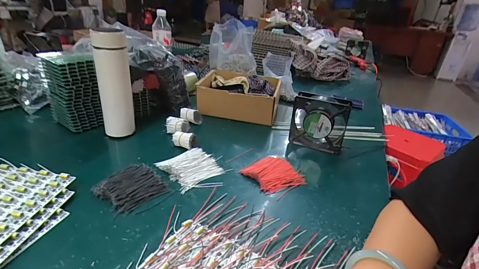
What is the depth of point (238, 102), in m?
0.721
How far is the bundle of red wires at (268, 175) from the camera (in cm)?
51.6
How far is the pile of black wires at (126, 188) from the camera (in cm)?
44.7
